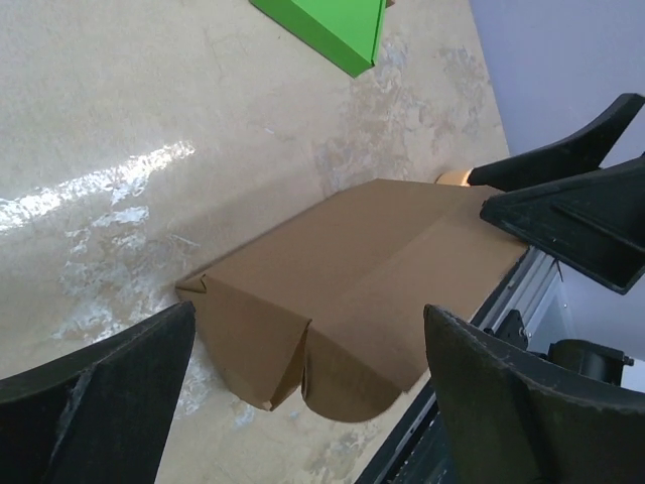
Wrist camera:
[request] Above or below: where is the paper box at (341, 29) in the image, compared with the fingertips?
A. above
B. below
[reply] A.
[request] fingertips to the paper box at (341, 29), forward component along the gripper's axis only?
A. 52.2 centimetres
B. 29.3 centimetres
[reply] B.
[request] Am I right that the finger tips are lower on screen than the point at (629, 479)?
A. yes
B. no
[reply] B.
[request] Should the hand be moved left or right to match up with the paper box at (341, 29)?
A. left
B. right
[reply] B.
